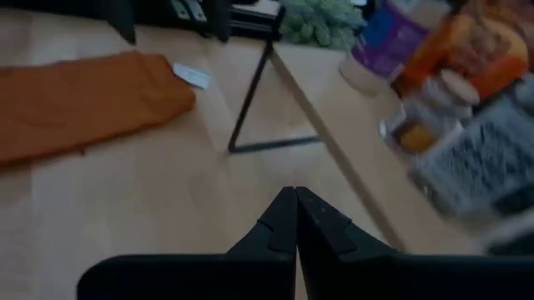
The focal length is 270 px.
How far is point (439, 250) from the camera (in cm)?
16.5
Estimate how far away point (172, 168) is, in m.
0.294
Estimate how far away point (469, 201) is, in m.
0.172
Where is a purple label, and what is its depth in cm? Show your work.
Location: (390, 38)
Edges: (366, 26), (409, 57)
Apparent span = √((409 − 366)² + (57 − 26)²) = 53 px
True span ≈ 4.4 cm
Distance from the camera = focal length × true span / apparent span = 270 × 4.4 / 53 = 22.4 cm
